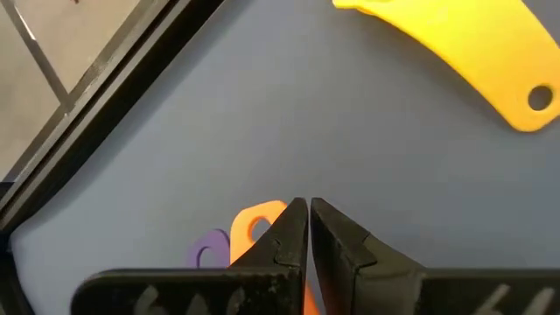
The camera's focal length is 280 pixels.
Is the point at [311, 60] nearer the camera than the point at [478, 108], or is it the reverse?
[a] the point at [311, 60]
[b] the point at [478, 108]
b
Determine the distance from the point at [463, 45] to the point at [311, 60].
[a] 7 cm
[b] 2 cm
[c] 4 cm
a
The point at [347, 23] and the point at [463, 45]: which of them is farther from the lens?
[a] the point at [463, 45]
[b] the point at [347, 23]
b
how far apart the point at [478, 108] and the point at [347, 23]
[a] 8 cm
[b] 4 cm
a
